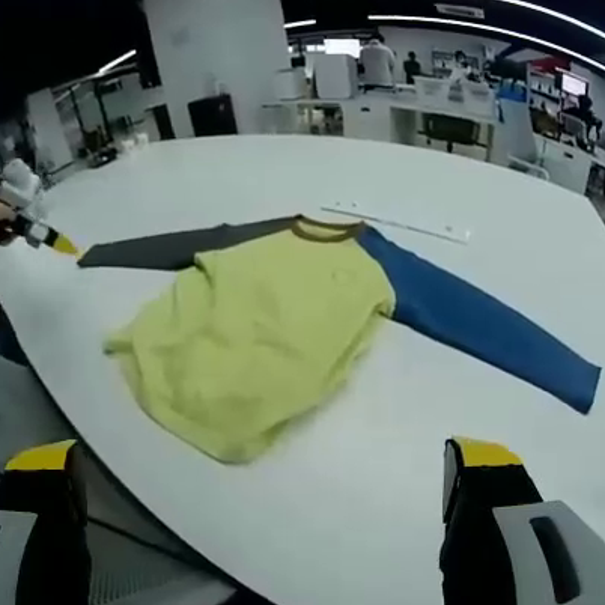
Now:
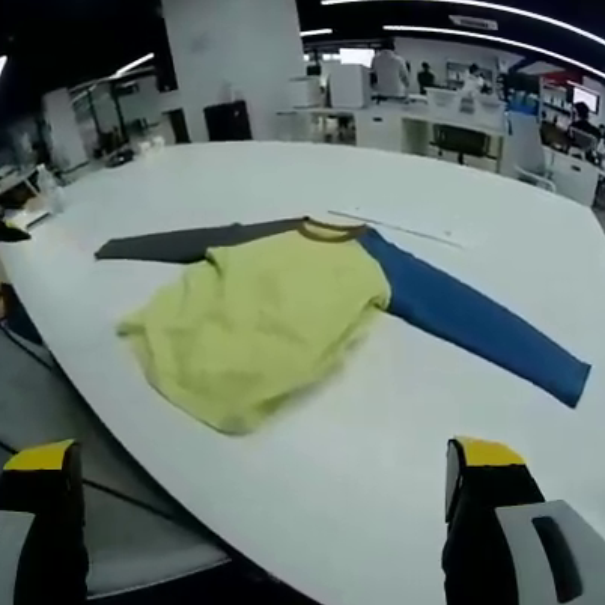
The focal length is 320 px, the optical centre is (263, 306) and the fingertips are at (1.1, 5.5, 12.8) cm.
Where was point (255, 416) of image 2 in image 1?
[256, 444]
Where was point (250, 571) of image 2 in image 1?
[252, 601]
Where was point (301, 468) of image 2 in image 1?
[308, 498]
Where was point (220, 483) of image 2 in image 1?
[222, 517]
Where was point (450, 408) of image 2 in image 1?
[459, 419]
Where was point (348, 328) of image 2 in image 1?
[354, 340]
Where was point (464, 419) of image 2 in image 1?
[472, 427]
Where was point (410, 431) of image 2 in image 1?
[420, 450]
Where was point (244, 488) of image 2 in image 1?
[248, 521]
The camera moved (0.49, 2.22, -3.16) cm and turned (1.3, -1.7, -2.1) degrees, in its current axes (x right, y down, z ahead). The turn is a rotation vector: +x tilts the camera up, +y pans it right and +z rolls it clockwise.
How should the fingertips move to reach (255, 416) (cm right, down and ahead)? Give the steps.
In image 1: (256, 444)
Lens distortion: too large to triangulate
Depth by eye ≈ 31.1 cm
Right of the camera ≈ -0.8 cm
Down from the camera ≈ 11.2 cm
From the fingertips = (right, down, depth) - fingertips = (-0.8, 11.2, 31.1) - (1.1, 5.5, 12.8) = (-1.9, 5.7, 18.3) cm
Between the fingers? no
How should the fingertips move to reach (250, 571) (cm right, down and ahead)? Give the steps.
In image 1: (252, 601)
Lens distortion: too large to triangulate
Depth by eye ≈ 20.5 cm
Right of the camera ≈ -1.1 cm
Down from the camera ≈ 22.8 cm
From the fingertips = (right, down, depth) - fingertips = (-1.1, 22.8, 20.5) - (1.1, 5.5, 12.8) = (-2.2, 17.3, 7.7) cm
Between the fingers? no
